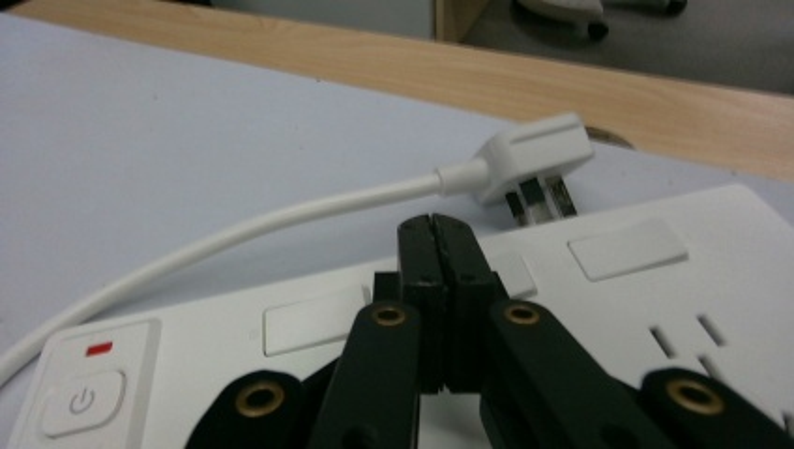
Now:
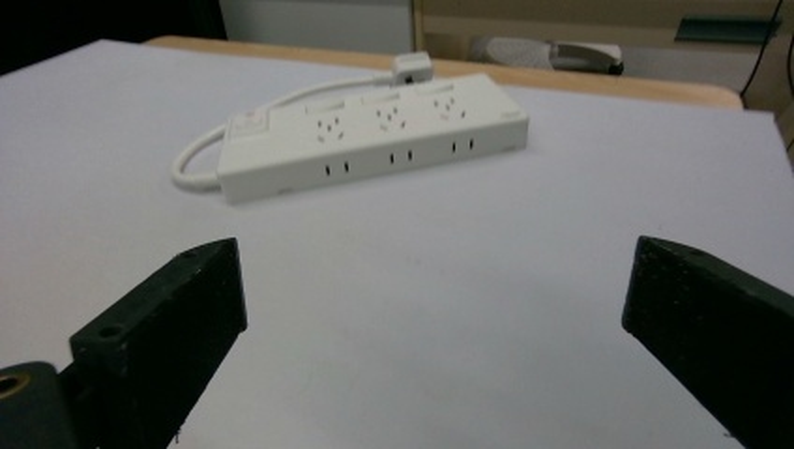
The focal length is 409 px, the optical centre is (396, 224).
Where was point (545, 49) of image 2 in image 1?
out of view
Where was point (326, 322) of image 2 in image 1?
out of view
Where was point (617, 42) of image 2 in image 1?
out of view
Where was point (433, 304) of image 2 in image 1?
out of view
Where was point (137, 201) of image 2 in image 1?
out of view
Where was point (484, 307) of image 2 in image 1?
out of view
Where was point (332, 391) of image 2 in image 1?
out of view
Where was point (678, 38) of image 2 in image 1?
out of view
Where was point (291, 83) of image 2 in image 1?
[248, 131]
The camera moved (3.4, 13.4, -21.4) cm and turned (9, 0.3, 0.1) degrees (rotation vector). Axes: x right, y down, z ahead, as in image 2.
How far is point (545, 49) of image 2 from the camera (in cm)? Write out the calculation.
Same point in image 1: out of view, so can't triangulate
Estimated depth ≈ 179.8 cm
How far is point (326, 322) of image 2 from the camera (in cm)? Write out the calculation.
Same point in image 1: out of view, so can't triangulate
Estimated depth ≈ 19.5 cm
